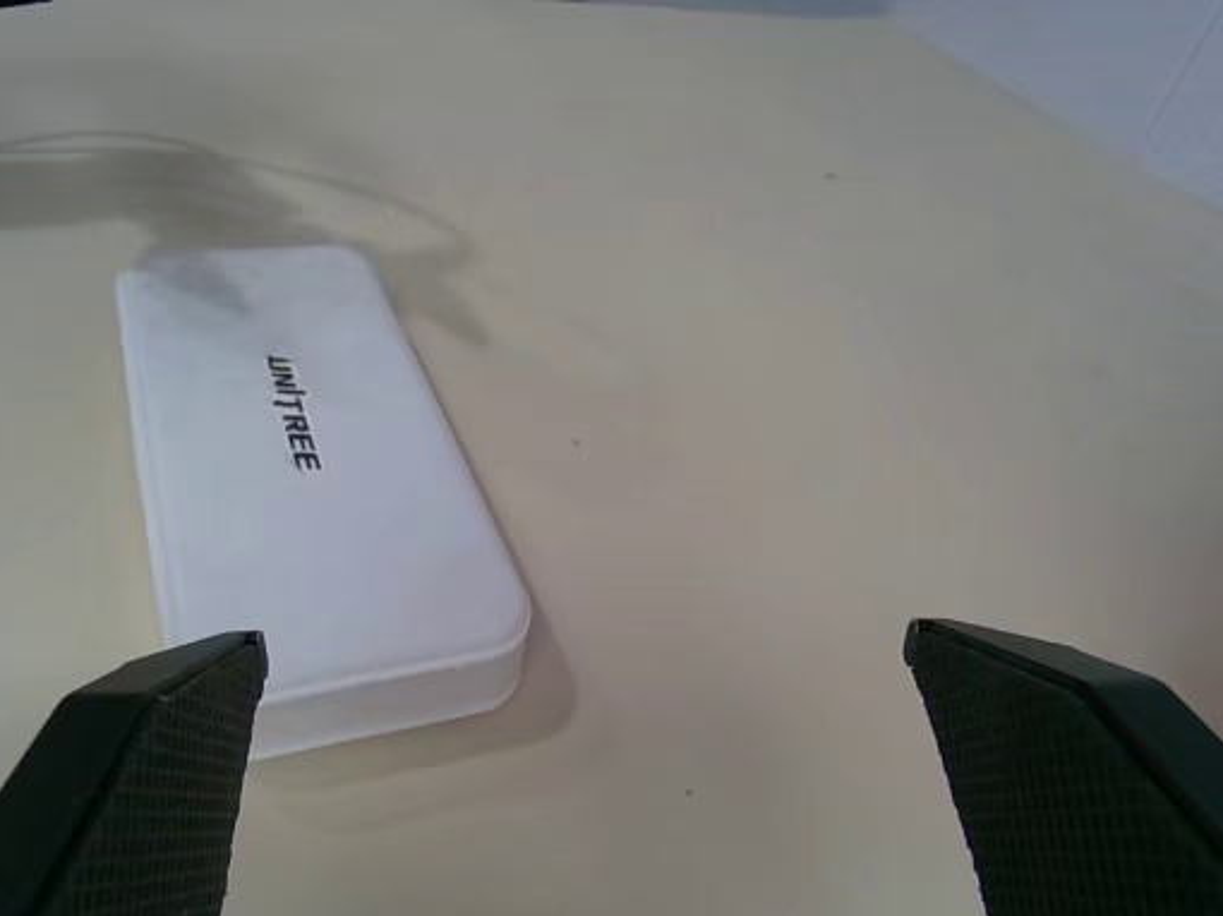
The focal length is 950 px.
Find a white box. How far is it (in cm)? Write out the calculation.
Pixel: (317, 514)
Edge pixels: (147, 519), (462, 454)
Size in pixels = √((462 − 147)² + (519 − 454)²) = 322 px
Real size ≈ 8.0 cm
Depth = focal length × real size ÷ size in pixels = 950 × 8.0 ÷ 322 = 23.6 cm
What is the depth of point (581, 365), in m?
0.337
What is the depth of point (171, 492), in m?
0.227
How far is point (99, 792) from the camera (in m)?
0.064
